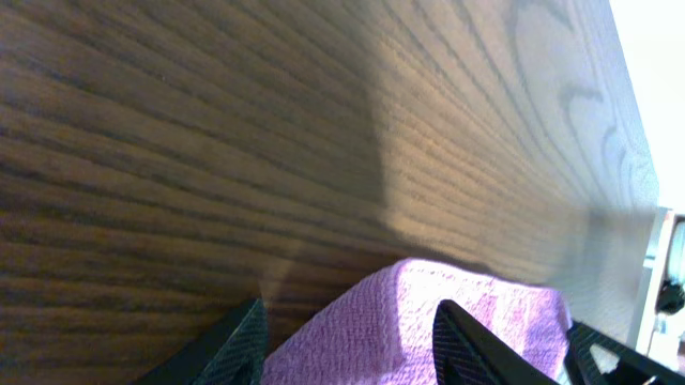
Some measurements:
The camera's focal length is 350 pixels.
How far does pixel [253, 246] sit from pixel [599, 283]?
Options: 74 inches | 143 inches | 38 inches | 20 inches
20 inches

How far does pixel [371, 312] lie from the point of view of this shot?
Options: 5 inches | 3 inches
5 inches

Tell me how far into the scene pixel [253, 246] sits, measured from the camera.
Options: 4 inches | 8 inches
4 inches

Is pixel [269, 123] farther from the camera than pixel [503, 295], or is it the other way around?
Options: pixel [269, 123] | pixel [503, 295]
pixel [503, 295]

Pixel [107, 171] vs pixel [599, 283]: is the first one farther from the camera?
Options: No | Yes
No

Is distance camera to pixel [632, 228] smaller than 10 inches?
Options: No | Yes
No

